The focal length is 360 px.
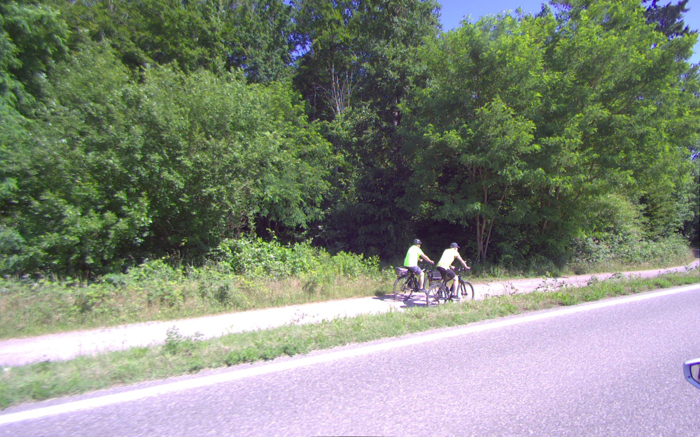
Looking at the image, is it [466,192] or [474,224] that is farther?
[474,224]

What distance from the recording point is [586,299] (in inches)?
284

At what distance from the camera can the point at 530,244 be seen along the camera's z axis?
60.8 ft

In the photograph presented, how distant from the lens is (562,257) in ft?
57.9

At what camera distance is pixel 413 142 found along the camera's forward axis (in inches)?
619

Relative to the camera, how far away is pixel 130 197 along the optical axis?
966 cm

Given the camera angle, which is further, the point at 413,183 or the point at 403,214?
the point at 403,214

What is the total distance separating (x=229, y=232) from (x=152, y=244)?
2.55m

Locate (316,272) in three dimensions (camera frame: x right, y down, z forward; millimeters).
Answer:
(-1251, 1711, 12437)

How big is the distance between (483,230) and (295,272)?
9504mm

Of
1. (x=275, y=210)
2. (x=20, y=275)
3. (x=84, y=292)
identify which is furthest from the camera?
(x=275, y=210)

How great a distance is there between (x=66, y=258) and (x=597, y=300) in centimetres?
1207

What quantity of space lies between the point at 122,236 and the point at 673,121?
2124cm

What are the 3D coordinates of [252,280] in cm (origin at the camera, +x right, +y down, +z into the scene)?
(-296, 169, 1062)

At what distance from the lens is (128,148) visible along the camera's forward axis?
31.9 ft

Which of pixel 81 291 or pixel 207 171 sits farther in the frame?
pixel 207 171

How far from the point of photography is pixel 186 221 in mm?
11070

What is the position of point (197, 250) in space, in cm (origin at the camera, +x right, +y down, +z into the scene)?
(-510, 92, 1180)

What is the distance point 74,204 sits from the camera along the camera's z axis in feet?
31.5

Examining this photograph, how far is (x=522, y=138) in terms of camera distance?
506 inches

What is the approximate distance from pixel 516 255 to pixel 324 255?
10.4m

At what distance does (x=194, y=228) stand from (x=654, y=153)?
733 inches

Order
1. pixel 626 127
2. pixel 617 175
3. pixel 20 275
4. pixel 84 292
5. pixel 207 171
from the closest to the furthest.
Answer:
pixel 84 292
pixel 20 275
pixel 207 171
pixel 617 175
pixel 626 127
